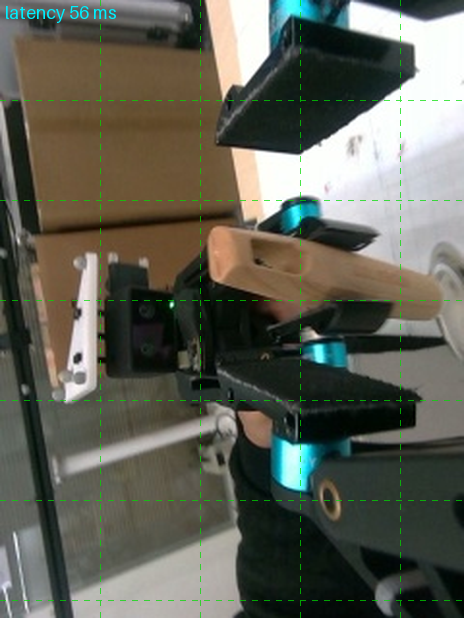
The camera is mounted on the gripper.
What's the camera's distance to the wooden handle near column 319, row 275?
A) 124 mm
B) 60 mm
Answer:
A
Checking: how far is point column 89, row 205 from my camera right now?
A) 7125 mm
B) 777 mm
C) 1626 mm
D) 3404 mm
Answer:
C
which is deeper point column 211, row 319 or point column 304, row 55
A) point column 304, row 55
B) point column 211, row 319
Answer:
B
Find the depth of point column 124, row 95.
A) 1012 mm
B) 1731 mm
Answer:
B
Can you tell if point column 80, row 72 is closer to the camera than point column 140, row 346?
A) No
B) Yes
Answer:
A
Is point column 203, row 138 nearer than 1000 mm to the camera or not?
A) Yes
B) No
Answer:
B
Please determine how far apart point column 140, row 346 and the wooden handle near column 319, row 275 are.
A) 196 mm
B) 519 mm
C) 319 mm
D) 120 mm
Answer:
D
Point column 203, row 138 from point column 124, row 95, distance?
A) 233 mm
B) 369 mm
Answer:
B
